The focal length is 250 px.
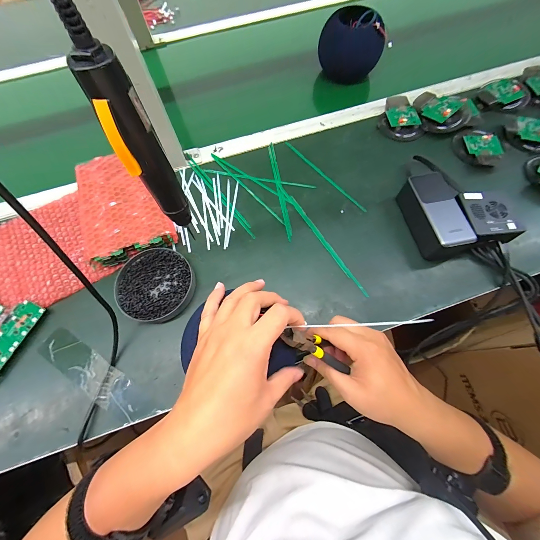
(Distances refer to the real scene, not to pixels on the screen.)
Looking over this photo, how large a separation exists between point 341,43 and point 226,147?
343 millimetres

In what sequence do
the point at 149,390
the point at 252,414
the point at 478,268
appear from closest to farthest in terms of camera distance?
the point at 252,414, the point at 149,390, the point at 478,268

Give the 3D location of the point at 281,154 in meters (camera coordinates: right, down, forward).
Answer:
(0.022, -0.226, 0.486)

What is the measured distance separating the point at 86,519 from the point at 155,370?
16.5 centimetres

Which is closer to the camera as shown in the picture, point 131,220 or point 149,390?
point 149,390

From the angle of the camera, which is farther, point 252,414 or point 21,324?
point 21,324

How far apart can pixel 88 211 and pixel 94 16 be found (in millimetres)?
244

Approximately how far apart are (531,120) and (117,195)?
789 millimetres

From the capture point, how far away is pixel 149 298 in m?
0.365

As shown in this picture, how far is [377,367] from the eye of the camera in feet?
0.821

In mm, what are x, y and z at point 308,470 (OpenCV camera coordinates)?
(48, 252, 314)

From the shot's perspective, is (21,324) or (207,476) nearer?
(21,324)

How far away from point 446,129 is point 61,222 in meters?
0.738

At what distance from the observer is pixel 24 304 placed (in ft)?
1.245

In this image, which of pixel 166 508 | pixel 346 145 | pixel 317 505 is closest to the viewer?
pixel 166 508

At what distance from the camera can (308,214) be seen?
1.415 ft

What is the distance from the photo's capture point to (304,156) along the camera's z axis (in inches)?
18.95

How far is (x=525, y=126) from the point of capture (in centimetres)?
48.0

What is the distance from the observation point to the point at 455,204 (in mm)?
372

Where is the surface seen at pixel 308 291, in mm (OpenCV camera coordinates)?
(59, 33, 380)

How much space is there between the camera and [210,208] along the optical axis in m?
0.441

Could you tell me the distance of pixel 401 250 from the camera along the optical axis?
0.403 meters

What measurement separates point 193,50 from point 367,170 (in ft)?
1.983
